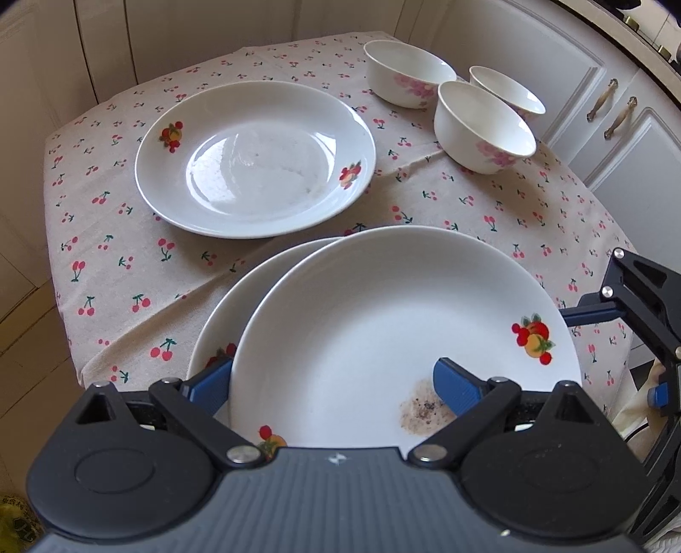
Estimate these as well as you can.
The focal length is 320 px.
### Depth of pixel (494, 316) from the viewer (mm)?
157 mm.

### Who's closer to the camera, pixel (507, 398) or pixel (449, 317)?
Pixel (507, 398).

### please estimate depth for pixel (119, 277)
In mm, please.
178 mm.

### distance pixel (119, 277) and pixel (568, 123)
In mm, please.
894 mm.

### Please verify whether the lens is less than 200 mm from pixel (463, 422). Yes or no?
Yes.

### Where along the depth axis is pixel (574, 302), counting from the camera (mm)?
231 mm.

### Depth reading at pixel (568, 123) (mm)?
545 mm.

